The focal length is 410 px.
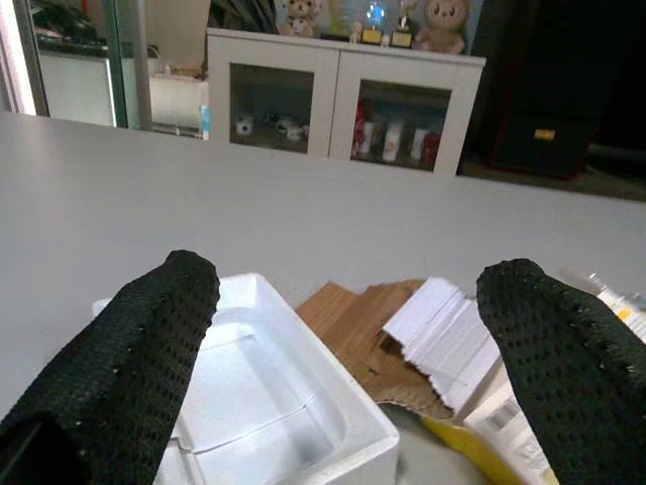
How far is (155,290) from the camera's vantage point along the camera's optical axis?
7.6cm

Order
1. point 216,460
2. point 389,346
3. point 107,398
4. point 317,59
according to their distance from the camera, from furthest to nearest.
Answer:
point 317,59
point 389,346
point 216,460
point 107,398

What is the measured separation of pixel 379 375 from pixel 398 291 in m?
0.075

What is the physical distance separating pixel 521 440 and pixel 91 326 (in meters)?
0.193

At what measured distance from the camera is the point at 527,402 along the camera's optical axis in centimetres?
8.4

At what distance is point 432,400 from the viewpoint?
8.69 inches

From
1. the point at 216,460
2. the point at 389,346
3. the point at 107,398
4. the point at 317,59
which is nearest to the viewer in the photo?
the point at 107,398

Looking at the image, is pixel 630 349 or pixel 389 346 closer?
pixel 630 349

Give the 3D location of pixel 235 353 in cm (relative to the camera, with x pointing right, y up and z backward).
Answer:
(-5.5, -7.3, -26.2)

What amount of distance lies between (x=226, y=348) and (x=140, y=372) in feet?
0.686

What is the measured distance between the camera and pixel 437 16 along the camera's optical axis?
117.9 cm

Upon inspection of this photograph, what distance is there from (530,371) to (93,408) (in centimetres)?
7.9

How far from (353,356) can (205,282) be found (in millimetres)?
179

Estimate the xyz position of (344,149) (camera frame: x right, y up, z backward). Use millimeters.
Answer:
(65, 253, -1133)

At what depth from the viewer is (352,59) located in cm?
105.2

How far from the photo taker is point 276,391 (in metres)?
0.233

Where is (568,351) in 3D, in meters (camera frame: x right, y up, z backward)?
(0.044, -0.019, -0.071)

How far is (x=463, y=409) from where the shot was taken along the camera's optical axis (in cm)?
21.2

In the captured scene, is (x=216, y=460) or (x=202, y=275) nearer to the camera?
(x=202, y=275)

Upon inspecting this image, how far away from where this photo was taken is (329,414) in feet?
0.684

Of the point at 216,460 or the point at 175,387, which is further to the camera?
the point at 216,460

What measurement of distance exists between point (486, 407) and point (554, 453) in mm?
140

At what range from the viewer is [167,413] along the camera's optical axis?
7.3 cm
